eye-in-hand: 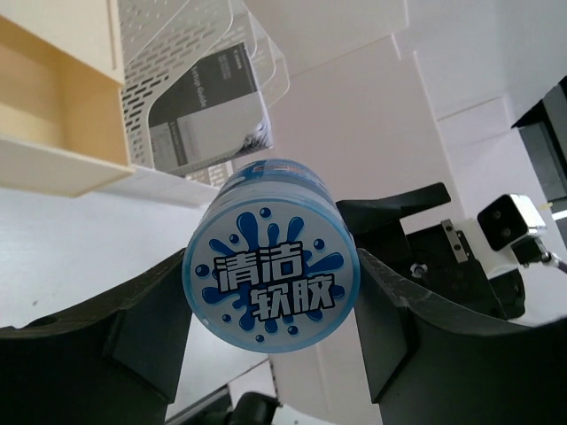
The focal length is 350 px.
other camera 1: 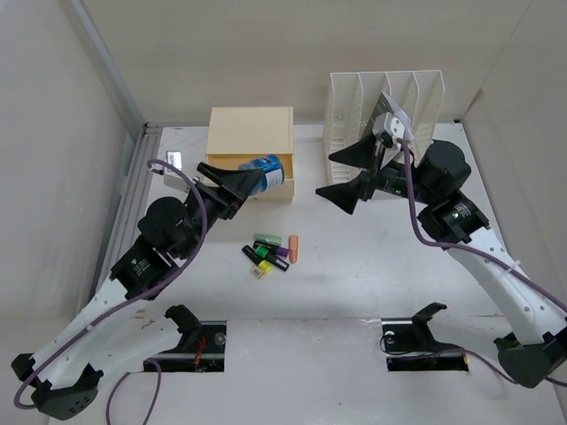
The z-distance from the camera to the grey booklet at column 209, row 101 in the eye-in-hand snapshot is 0.589 meters.
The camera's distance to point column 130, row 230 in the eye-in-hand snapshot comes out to 0.582 meters.
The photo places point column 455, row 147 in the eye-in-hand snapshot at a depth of 1.889 meters.
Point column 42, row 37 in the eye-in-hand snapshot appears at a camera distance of 0.240 meters.
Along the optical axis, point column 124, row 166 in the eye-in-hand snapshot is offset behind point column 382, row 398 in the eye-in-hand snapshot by 0.190 meters.
